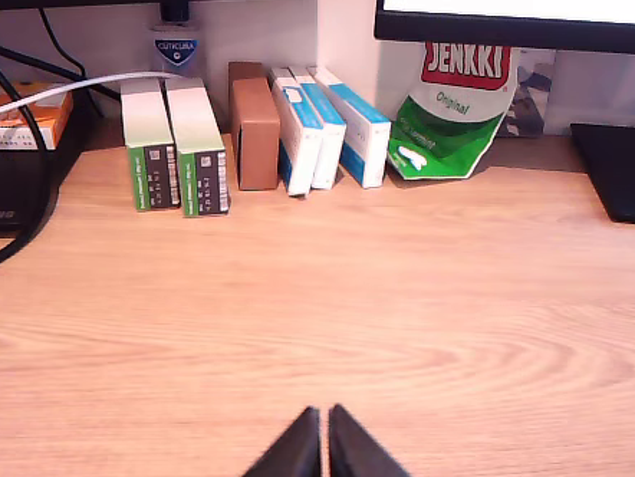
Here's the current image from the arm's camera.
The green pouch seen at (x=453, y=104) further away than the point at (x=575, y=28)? Yes.
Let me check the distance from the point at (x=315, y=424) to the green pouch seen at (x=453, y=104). Straight line: 45.4cm.
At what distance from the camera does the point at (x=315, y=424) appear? I'd estimate 12.0cm.
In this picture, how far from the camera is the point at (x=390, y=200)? 46.7cm.
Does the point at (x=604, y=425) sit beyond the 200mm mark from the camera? Yes.
